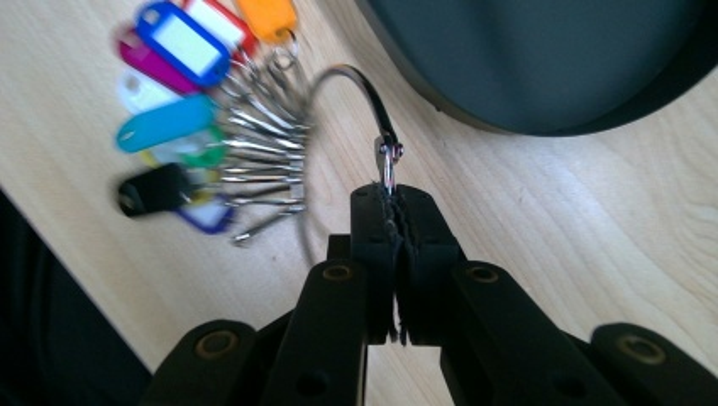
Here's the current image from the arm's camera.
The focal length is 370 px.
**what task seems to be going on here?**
picking up or moving a bunch of keys

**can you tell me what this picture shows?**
a view down onto a light wooden table where a black gripper holds a ring loaded with keys and colourful tags, next to a dark rounded container.

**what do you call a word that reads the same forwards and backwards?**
a palindrome

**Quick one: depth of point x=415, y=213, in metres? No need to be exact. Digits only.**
0.09

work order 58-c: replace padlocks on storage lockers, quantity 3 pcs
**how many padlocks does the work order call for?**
3 pcs

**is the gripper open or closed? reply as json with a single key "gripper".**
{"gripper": "closed"}

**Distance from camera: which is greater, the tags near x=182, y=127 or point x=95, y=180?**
point x=95, y=180

